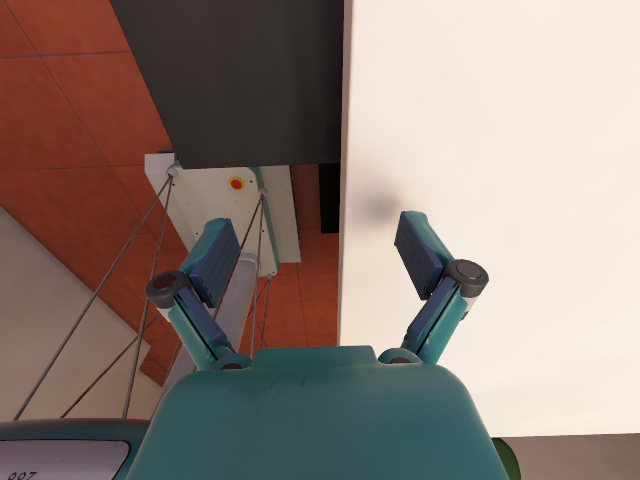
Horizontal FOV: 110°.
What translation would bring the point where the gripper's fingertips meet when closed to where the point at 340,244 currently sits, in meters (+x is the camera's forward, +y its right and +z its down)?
(0.058, 0.020, 0.009)

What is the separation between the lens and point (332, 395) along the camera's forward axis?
48 mm

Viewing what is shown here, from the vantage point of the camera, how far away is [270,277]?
3.333ft

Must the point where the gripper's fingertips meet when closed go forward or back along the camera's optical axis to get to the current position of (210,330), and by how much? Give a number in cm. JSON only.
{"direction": "back", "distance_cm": 6.1}

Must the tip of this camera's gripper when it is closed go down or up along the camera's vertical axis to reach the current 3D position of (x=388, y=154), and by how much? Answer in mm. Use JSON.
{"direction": "up", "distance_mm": 42}

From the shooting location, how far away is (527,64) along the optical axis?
102 millimetres

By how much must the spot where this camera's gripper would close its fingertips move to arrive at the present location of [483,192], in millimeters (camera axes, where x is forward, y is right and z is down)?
(7, 105, -24)

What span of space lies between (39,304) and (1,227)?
1.333 ft

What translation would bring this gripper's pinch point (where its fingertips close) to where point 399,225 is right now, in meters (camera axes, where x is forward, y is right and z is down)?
(-0.006, 0.048, -0.003)

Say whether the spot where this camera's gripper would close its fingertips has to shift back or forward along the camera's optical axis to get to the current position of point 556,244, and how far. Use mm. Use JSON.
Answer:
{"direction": "forward", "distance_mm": 36}

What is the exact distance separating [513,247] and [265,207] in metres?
0.76

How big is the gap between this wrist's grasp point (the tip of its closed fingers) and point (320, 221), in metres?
0.98

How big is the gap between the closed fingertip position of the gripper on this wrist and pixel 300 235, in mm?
1033

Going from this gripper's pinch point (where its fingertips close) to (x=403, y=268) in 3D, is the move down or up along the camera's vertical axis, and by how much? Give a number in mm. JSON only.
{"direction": "down", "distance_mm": 29}

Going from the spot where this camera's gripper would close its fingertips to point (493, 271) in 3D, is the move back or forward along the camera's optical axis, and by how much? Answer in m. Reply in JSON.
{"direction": "forward", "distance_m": 0.054}

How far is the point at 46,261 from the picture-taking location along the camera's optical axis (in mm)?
1189

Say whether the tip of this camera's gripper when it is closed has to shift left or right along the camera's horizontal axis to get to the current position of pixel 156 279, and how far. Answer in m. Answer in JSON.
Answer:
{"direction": "left", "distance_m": 0.064}

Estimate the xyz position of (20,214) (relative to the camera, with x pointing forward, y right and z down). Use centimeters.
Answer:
(105.8, -140.2, -11.9)

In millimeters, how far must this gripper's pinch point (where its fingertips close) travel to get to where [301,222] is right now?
985

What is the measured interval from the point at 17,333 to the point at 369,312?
1739mm
